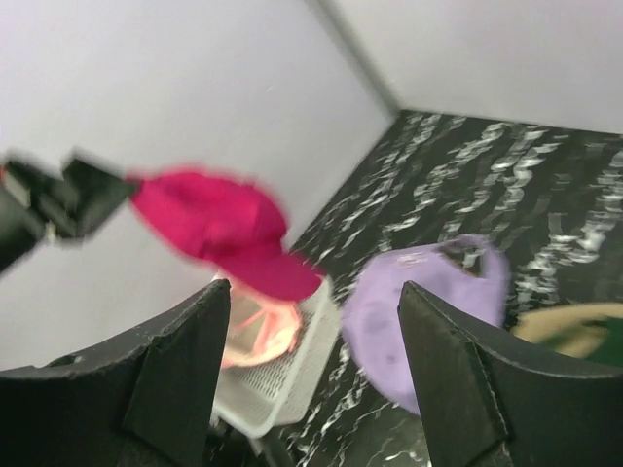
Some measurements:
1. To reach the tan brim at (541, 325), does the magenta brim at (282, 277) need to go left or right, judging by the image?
Right
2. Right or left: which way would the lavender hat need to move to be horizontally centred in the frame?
Left
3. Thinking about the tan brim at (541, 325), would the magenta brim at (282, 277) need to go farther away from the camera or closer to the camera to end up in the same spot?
Closer
